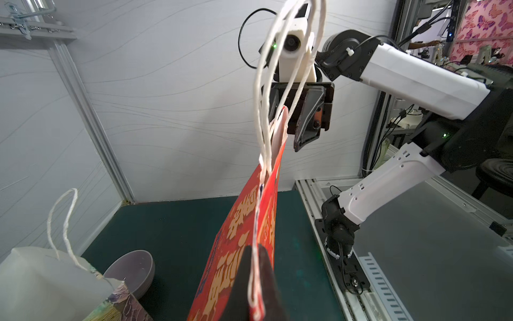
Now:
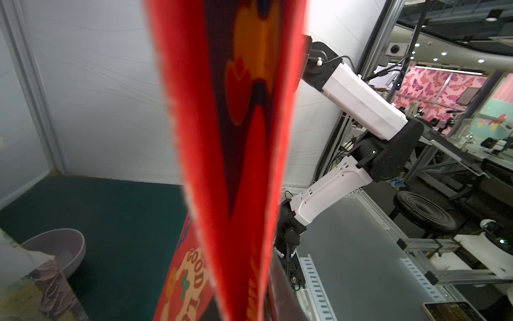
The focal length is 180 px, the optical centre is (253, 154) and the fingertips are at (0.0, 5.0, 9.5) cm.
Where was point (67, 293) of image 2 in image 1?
[139, 311]
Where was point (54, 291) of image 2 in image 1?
[129, 310]
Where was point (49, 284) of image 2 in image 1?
[124, 304]
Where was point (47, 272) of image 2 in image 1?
[121, 296]
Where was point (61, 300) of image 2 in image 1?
[136, 317]
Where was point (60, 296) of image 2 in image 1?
[135, 314]
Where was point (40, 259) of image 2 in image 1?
[116, 284]
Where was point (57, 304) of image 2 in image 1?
[133, 320]
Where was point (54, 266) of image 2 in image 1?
[125, 289]
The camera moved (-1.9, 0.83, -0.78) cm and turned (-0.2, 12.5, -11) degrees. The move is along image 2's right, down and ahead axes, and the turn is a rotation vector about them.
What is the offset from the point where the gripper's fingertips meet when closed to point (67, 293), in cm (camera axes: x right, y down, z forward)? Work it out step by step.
In image 1: (139, 311)
Lens distortion: small, but non-square pixels can throw off triangulation
Depth by eye ≈ 19.8 cm
Right of the camera ≈ -20.6 cm
Down from the camera ≈ 14.3 cm
From the fingertips = (right, down, depth) - fingertips = (-20.6, 14.3, 19.8) - (0.0, 5.0, 9.5) = (-20.6, 9.3, 10.3) cm
Between the fingers? no
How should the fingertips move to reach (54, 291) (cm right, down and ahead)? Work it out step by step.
In image 1: (129, 310)
Lens distortion: small, but non-square pixels can throw off triangulation
Depth by eye ≈ 18.5 cm
Right of the camera ≈ -20.6 cm
Down from the camera ≈ 13.2 cm
From the fingertips = (right, down, depth) - fingertips = (-20.6, 13.2, 18.5) - (0.0, 5.0, 9.5) = (-20.6, 8.2, 9.0) cm
Between the fingers? no
